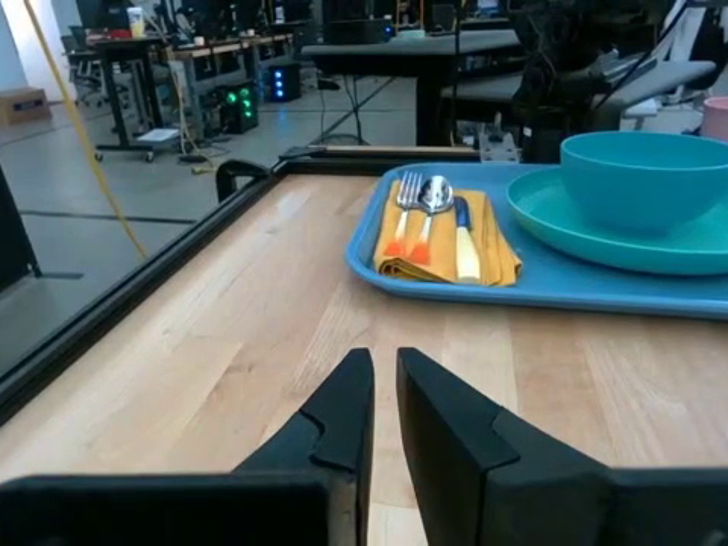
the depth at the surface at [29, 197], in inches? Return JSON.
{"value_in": 134.7}

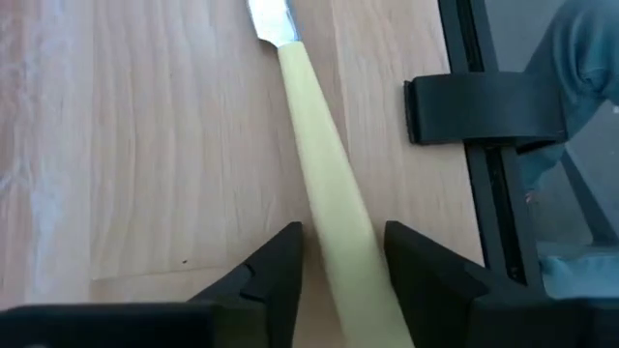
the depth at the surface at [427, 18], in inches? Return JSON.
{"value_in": 4.8}

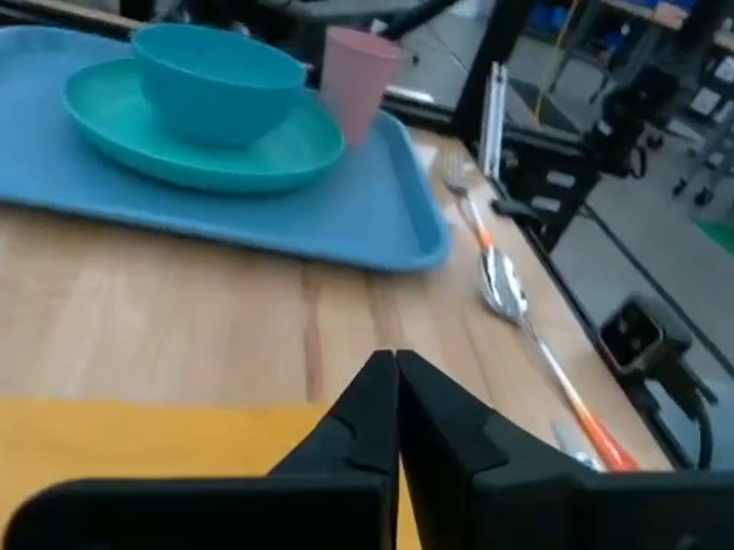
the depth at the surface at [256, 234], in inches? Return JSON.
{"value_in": 13.8}

